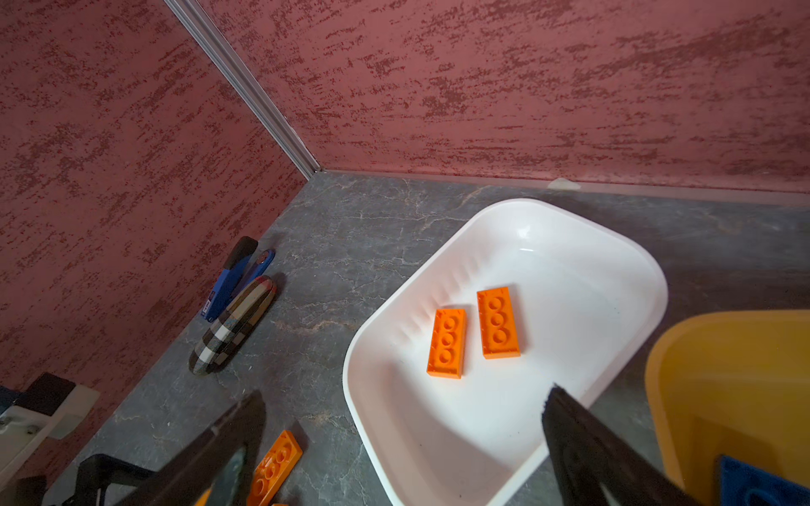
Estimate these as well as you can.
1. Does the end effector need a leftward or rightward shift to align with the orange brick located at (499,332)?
The orange brick located at (499,332)? right.
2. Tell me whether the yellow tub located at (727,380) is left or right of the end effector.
I'm going with right.
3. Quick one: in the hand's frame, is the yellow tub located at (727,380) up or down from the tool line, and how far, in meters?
In gripper coordinates, the vertical correction needed to align with the yellow tub located at (727,380) is 0.074 m down.
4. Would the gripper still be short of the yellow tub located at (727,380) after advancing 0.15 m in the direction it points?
no
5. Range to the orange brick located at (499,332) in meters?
That's 0.268 m.
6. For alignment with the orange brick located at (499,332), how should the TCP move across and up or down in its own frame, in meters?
It's 0.096 m to the right and 0.102 m down.
